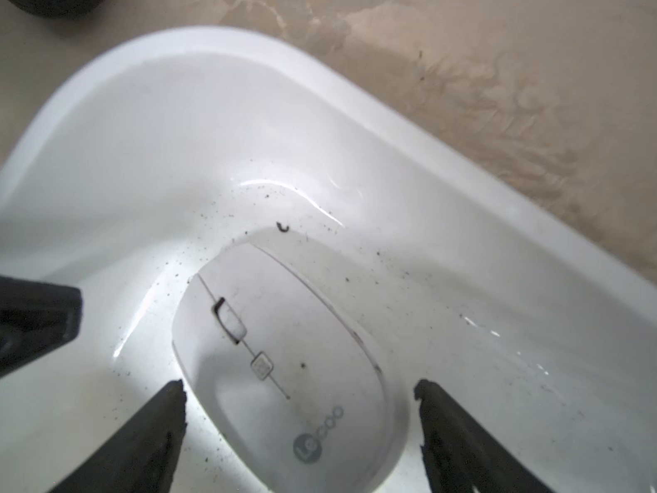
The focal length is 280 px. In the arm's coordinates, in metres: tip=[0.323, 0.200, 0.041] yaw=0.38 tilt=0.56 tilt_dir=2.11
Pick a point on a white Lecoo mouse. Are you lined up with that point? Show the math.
White Lecoo mouse: at (286, 361)
Going straight down, the gripper lands at: (303, 400)
Error right in the image: about -0.006 m
Error up in the image: about 0.013 m
Image right, in the arm's axes = (cos(yaw), sin(yaw)) = (cos(0.38), sin(0.38)) = (0.929, 0.371)
Image up, in the arm's axes = (-sin(yaw), cos(yaw)) = (-0.371, 0.929)
Move = error right * image right + error up * image up = -0.006 * (0.929, 0.371) + 0.013 * (-0.371, 0.929) = (-0.010, 0.010) m
New position = tip + move = (0.323, 0.200) + (-0.010, 0.010) = (0.313, 0.210) m
Distance to move = sqrt((-0.010)^2 + 0.010^2) = 0.014 m
Lined up (within 0.02 m)? 0.014 < 0.02, so yes
